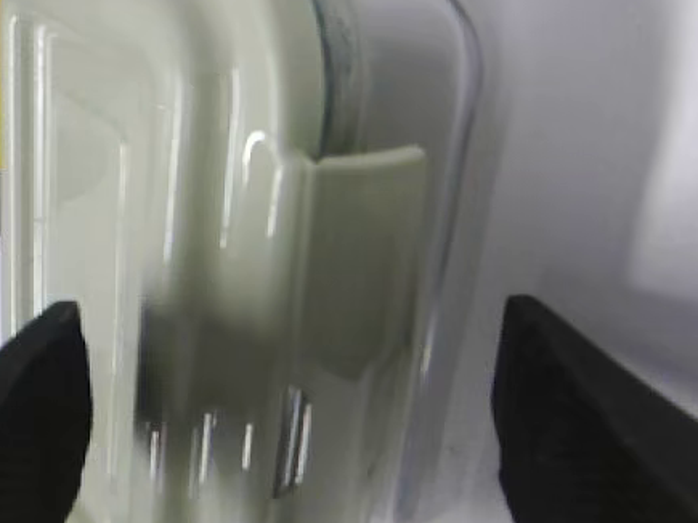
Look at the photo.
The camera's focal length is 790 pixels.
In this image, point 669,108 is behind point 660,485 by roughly 4.6 centimeters.
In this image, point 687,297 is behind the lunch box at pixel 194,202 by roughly 2.0 centimeters.
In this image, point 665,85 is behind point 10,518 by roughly 3.0 centimeters.
